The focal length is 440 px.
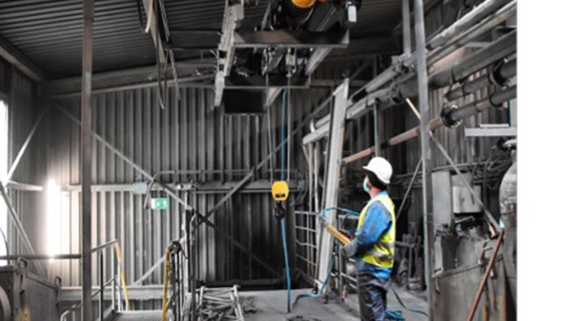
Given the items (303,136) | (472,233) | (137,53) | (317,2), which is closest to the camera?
(317,2)

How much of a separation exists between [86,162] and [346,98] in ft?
16.1

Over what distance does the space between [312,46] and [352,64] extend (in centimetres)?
844

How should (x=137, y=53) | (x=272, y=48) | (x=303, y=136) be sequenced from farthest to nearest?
1. (x=303, y=136)
2. (x=137, y=53)
3. (x=272, y=48)

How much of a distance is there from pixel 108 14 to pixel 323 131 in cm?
488

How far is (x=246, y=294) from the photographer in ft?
27.1

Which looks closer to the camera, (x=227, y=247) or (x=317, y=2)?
(x=317, y=2)

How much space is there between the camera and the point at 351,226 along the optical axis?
9867 mm

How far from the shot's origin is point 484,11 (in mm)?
4794

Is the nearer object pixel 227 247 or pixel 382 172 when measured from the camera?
pixel 382 172

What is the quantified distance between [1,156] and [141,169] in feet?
11.8

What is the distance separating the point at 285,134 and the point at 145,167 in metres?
4.28

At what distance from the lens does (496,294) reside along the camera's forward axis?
3.78m

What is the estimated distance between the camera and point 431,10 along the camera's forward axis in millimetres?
10980

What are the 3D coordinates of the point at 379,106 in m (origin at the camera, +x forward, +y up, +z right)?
(8.03, 0.96, 1.64)

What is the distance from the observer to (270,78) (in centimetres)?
714

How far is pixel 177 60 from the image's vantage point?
11.6 metres

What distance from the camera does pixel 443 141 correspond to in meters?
10.5

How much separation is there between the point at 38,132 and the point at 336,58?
27.4 ft

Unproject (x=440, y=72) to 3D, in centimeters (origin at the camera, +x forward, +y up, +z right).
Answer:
(615, 118, 206)

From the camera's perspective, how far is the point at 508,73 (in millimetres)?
4878

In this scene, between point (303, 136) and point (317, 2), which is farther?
point (303, 136)

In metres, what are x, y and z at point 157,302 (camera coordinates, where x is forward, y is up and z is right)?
(11.99, -3.95, -3.59)
